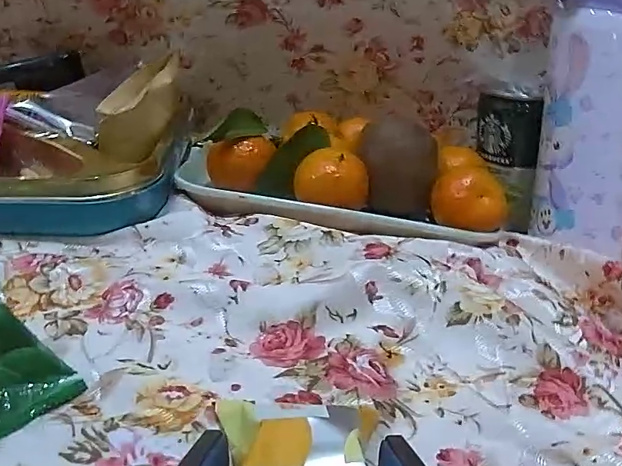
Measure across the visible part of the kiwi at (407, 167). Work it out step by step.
Physical size ~ 4.3 cm
Edges: (363, 160), (436, 173)
Size in the image = sqrt((436 - 363)**2 + (173 - 160)**2) = 74 px
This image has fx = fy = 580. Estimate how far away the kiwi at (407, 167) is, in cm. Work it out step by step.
Depth = focal length * physical size / size in the image = 580 * 4.3 / 74 = 33.7 cm
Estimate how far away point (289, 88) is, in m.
0.40
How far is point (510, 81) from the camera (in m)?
0.36
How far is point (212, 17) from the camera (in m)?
0.37
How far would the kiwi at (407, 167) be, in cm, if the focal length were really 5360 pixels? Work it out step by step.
Depth = focal length * physical size / size in the image = 5360 * 4.3 / 74 = 311.5 cm
